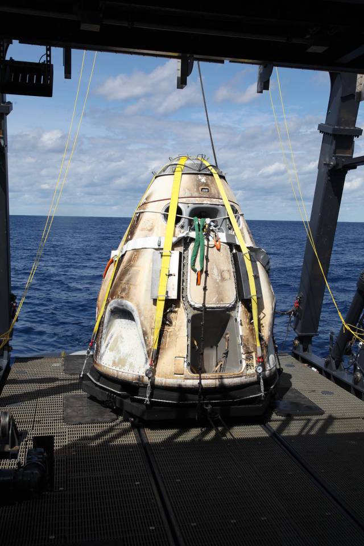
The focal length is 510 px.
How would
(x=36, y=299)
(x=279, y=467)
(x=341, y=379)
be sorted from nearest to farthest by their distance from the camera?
(x=279, y=467) → (x=341, y=379) → (x=36, y=299)

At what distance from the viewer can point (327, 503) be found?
22.8 feet

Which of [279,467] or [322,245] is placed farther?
[322,245]

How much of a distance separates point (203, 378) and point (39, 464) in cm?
503

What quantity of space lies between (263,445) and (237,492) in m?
1.61

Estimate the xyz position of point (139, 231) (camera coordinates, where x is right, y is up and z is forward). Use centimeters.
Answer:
(-86, 84, 1024)

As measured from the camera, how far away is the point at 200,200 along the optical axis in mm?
10109

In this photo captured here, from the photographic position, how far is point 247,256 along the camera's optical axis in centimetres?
969

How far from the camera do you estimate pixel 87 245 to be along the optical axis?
211ft

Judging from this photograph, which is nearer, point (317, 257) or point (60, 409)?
point (60, 409)

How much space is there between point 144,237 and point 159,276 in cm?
114

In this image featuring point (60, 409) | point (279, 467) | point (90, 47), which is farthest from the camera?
point (60, 409)

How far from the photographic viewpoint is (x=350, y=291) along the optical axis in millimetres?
35375

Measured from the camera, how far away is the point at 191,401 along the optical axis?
8.95m

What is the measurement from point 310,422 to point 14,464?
5389 mm

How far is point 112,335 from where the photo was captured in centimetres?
988

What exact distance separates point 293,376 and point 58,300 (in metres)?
20.5

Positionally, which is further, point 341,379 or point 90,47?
point 341,379

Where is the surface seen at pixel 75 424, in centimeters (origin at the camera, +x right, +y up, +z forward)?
(-190, -272, 908)

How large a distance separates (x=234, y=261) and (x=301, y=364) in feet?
16.0

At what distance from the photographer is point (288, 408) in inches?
398

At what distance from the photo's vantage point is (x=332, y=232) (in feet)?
43.4

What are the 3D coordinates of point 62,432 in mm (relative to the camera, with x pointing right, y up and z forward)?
(-2066, -2766, 8766)
